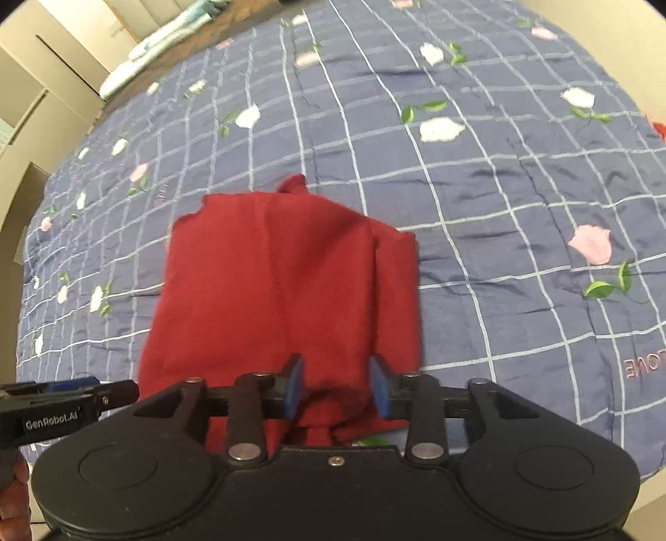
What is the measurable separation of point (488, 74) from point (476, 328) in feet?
1.136

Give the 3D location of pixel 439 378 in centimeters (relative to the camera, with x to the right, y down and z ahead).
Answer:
(7.9, 7.1, 22.3)

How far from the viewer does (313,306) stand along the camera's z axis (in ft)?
0.804

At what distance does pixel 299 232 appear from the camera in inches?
9.92

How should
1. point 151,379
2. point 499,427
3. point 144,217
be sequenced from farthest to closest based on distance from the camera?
point 144,217 > point 151,379 > point 499,427

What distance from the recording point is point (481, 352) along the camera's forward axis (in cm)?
22.0

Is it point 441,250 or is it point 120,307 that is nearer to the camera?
point 441,250

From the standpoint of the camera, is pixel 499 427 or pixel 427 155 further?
pixel 427 155

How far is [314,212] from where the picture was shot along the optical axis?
0.826 feet

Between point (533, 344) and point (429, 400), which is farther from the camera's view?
point (533, 344)

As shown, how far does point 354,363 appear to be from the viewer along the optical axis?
0.219 m

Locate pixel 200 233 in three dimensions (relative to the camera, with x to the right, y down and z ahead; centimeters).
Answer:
(-14.5, -5.6, 30.4)

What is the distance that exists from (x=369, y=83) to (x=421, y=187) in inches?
8.15

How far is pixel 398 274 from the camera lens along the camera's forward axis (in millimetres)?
247

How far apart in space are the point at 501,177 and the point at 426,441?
288 millimetres

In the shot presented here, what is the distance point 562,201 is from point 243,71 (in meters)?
0.562

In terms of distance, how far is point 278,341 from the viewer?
0.244 m

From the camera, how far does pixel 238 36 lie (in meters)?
0.553

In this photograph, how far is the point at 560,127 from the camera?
0.260 m

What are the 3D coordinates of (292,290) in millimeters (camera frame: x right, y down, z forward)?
(-36, 3, 250)

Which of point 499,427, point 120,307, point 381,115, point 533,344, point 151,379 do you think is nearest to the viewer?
point 499,427

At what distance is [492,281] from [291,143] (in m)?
0.290

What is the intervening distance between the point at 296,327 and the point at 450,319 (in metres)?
0.123
